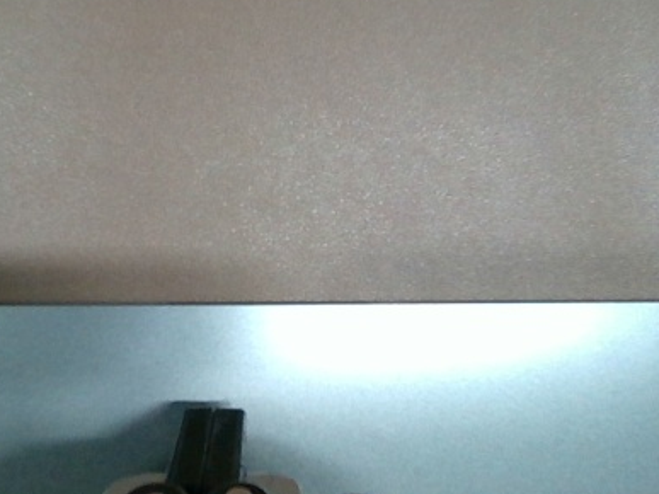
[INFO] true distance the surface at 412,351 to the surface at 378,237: 33 millimeters.
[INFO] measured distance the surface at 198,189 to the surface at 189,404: 58 millimeters.
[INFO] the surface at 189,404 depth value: 176 millimeters.
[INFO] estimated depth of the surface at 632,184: 209 millimeters.
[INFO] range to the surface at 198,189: 179 millimeters.
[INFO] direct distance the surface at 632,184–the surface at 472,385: 79 millimeters.
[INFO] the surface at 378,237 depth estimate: 191 millimeters.
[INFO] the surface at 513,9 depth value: 200 millimeters.
